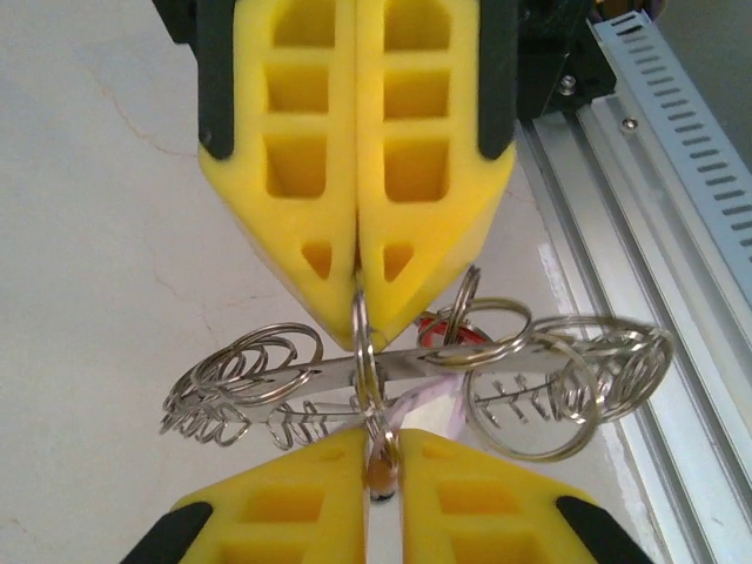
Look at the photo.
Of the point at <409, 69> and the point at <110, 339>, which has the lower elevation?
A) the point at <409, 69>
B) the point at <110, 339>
B)
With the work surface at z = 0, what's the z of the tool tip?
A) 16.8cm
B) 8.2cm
A)
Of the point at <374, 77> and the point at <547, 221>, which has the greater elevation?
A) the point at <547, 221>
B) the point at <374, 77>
B)
